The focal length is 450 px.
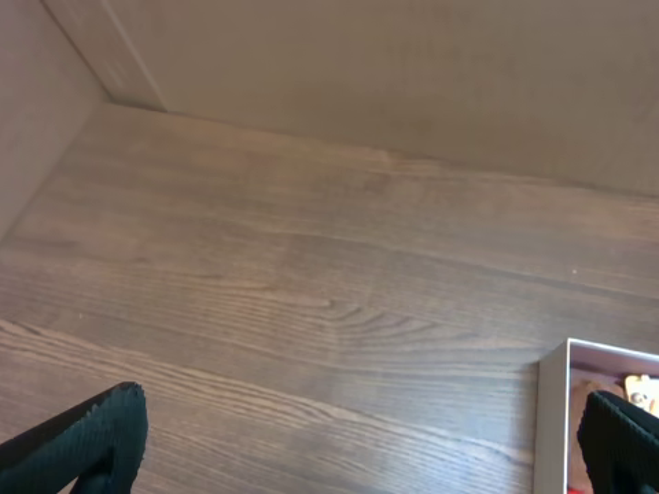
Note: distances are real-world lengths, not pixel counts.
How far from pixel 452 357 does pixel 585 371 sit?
153mm

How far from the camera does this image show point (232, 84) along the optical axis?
0.650 metres

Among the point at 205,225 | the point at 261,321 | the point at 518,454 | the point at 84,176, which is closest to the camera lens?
the point at 518,454

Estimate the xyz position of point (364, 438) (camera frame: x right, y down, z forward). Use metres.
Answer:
(0.039, 0.211, 0.488)

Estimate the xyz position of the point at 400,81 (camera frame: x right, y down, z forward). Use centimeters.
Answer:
(8.9, -20.7, 55.3)

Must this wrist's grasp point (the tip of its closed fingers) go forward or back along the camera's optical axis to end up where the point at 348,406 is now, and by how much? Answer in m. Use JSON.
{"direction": "forward", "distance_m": 0.411}

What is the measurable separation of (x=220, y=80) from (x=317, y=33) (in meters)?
0.186

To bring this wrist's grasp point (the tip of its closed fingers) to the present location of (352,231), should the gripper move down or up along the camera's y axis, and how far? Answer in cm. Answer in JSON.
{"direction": "up", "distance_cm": 5.6}

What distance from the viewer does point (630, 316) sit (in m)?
0.521

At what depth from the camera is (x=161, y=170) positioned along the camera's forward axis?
69.5cm

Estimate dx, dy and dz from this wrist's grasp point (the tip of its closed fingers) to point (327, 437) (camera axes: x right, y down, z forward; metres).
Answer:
(-0.009, 0.176, 0.398)

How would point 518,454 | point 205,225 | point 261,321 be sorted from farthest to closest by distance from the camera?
point 205,225
point 261,321
point 518,454

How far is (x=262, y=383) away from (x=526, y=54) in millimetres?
474

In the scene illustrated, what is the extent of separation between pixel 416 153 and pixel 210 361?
1.339 ft

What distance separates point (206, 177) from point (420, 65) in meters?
0.349

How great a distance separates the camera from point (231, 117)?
0.719 m

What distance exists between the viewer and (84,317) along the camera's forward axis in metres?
0.589

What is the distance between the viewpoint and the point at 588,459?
0.089m

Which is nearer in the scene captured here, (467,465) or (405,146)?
(467,465)

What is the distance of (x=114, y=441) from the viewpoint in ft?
0.285

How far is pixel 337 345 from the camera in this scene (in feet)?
1.775

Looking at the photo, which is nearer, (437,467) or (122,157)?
(437,467)

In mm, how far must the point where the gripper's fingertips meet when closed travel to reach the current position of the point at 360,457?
431

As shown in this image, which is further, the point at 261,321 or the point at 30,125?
the point at 30,125

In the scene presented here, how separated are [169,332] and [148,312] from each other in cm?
4.2

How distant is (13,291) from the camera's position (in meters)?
0.617

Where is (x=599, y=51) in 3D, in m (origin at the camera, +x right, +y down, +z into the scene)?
(0.279, -0.203, 0.436)
